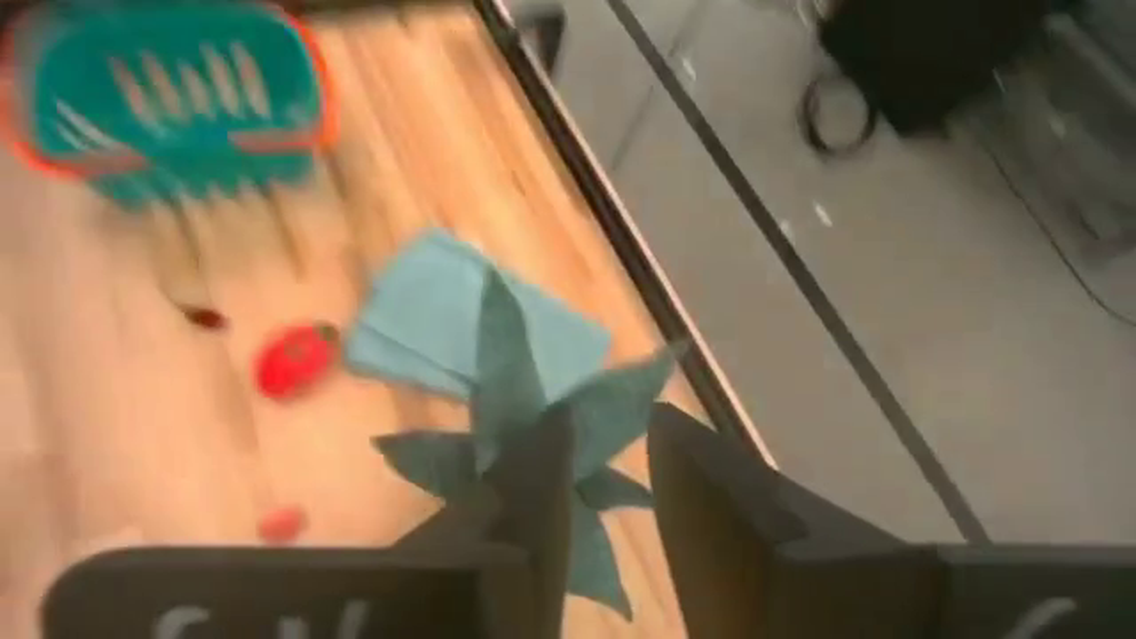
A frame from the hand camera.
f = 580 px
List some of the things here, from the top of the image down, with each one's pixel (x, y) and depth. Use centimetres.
- teal plastic basket: [142, 103]; 54.2 cm
- small red object: [206, 318]; 49.5 cm
- light blue cloth: [418, 325]; 52.7 cm
- small red object: [299, 357]; 46.2 cm
- small red object: [284, 524]; 44.5 cm

